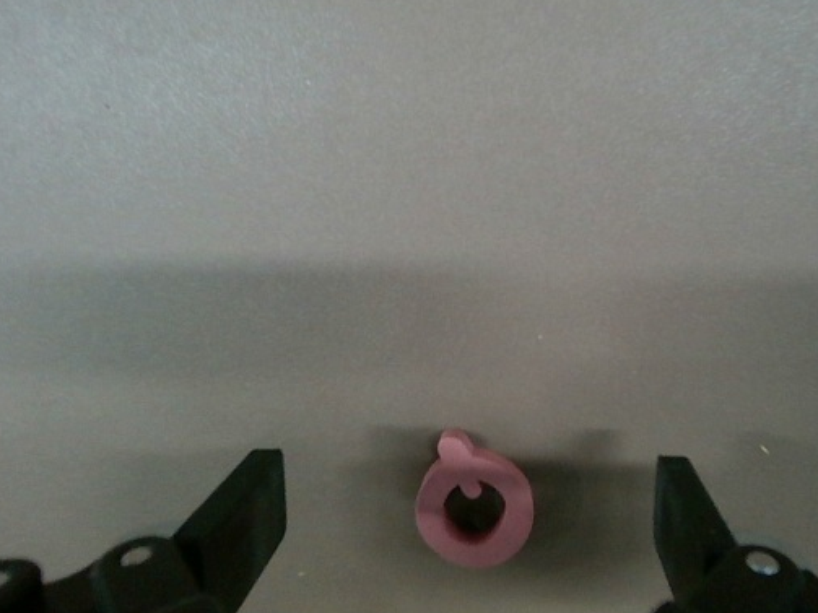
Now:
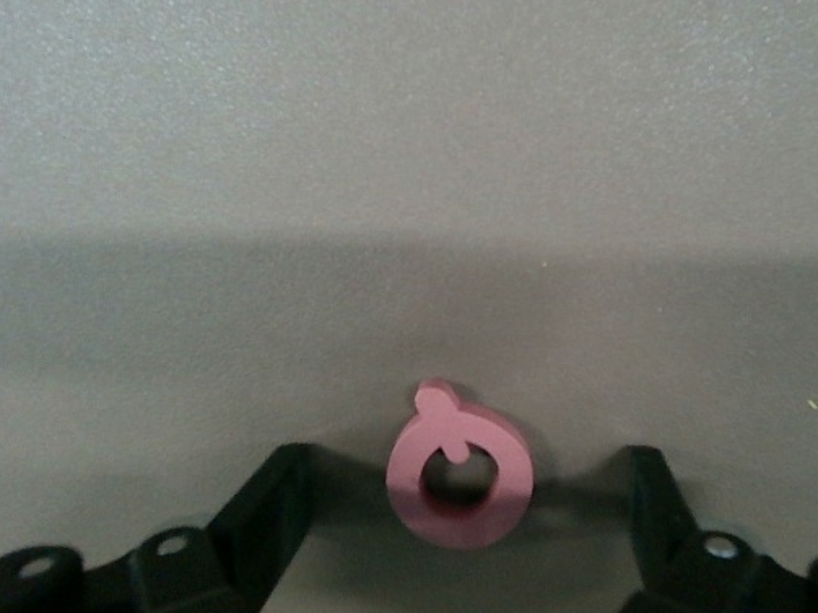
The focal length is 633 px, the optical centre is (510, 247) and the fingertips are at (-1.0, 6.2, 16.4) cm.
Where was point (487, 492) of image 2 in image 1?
[497, 521]
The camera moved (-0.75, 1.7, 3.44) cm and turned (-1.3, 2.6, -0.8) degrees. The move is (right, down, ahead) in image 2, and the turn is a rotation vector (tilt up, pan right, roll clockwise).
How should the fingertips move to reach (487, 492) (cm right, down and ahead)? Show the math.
Match in image 1: (497, 521)
Lens distortion: small
Without the rotation = (497, 521) rotated by (1.3, -2.6, 0.8) degrees = (465, 504)
Disparity in x = 465 - 487 = -22 px
Pixels from centre = 465 - 510 = -45 px
Depth = (focal length × move right - pixels from centre × move ahead) / disparity = (633 × (-0.75) - (-45) × 3.44) / (-22) = (-474.75 - (-154.8)) / (-22) = -319.95 / (-22) = 14.5 cm
Right of the camera = (x - centre x) × depth / focal length = (487 - 510) × 14.5 / 633 = -0.5 cm
Down from the camera = (y - centre y) × depth / focal length = (492 - 247) × 14.5 / 633 = 5.6 cm
Offset = (right, down, depth) - fingertips = (-0.5, 5.6, 14.5) - (-1.0, 6.2, 16.4) = (0.5, -0.6, -1.9) cm
Would closing now pinch that exact spot? yes
